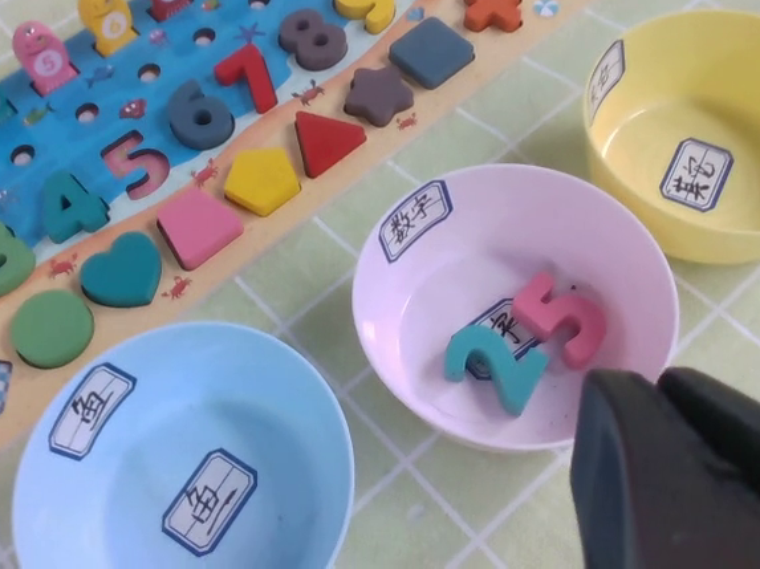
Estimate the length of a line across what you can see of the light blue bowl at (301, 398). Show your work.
True span ≈ 11.6 cm
Opposite edges: (28, 445), (350, 445)
Span in pixels = 350 - 28 = 322 px
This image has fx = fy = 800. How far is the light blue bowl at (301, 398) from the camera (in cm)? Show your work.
Depth = focal length * true span / span in pixels = 800 * 11.6 / 322 = 28.8 cm
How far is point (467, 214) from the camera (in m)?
0.350
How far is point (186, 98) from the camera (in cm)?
41.4
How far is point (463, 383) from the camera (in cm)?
33.6
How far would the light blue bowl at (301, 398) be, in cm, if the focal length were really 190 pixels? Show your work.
Depth = focal length * true span / span in pixels = 190 * 11.6 / 322 = 6.8 cm
